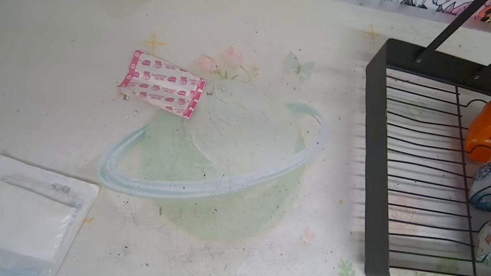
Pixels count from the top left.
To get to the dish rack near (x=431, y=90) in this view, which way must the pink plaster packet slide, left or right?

Right.

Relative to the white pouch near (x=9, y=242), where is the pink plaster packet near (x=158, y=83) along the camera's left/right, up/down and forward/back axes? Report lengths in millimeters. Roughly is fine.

109 millimeters right; 164 millimeters up; 74 millimeters forward.

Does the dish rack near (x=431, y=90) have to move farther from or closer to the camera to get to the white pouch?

Closer.

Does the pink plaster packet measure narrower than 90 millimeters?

Yes.

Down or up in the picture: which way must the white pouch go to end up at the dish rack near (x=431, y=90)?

Up.

